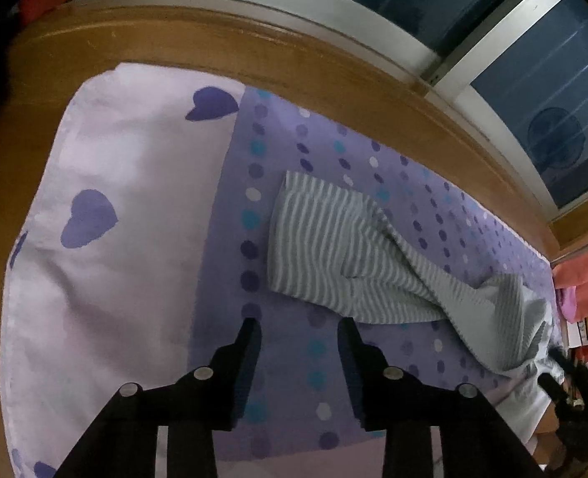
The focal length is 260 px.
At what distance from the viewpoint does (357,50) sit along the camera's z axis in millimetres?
237

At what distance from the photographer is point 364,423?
0.201ft

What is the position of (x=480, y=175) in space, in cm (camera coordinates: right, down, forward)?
(26.0, -9.6, 28.3)

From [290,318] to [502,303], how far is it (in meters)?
0.29

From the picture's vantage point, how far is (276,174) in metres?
0.18

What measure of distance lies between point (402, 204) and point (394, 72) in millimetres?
184

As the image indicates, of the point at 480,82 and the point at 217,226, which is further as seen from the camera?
the point at 480,82

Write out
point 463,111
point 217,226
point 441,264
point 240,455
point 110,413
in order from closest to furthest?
point 110,413
point 240,455
point 217,226
point 441,264
point 463,111

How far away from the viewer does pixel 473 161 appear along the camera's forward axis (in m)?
0.26

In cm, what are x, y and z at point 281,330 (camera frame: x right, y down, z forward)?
(-0.7, 5.1, 13.7)

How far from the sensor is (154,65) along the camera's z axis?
0.15 meters

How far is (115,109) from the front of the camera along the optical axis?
13.7 cm

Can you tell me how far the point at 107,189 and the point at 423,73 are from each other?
0.39 m

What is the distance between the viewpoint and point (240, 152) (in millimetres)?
170

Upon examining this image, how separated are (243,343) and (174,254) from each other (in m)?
0.07

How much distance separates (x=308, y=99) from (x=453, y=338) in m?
0.26

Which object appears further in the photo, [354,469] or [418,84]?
[418,84]

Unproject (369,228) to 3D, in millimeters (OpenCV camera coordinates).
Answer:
(58, -9, 191)

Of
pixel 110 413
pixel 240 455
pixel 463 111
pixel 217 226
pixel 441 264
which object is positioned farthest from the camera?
pixel 463 111

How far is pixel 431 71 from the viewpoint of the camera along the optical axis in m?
0.27

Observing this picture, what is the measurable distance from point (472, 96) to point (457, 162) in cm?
13.3

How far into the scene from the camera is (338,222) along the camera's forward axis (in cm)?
18.5

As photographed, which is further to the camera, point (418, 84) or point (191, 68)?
point (418, 84)
